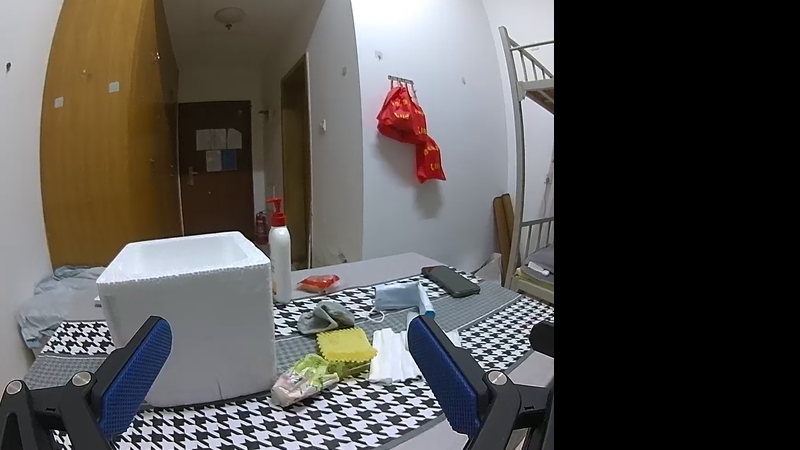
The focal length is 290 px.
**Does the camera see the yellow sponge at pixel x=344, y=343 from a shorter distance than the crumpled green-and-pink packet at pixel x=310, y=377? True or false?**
false

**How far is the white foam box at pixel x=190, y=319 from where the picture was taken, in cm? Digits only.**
25.6

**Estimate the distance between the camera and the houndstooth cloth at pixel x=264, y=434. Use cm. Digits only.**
22.7

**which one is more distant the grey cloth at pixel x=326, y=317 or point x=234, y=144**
point x=234, y=144

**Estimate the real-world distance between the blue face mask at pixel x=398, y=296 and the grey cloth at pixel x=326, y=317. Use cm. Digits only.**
15.8

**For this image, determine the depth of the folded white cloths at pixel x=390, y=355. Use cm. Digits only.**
33.4

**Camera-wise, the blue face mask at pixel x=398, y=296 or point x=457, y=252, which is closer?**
blue face mask at pixel x=398, y=296

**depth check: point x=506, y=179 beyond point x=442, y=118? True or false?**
true

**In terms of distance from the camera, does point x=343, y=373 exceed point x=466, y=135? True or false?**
false

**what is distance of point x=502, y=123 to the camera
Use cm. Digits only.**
176.6

